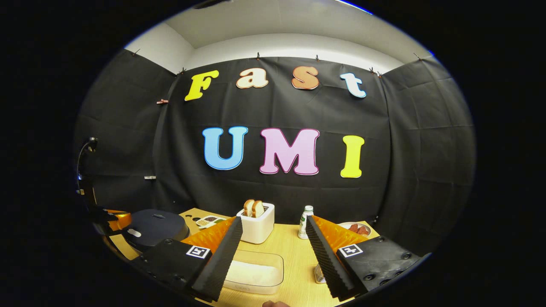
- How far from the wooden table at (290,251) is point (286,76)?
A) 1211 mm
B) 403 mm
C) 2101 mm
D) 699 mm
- A)
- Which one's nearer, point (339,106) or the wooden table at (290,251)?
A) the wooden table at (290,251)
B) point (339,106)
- A)
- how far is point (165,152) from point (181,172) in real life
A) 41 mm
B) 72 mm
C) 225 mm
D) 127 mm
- C)
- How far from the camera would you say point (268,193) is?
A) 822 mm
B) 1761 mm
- A)
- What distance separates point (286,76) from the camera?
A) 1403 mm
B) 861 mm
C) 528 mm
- B)
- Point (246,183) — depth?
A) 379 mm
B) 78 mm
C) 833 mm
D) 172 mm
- C)
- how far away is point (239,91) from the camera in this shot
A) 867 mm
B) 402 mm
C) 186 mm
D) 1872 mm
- A)
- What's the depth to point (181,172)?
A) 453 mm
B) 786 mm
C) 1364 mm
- B)
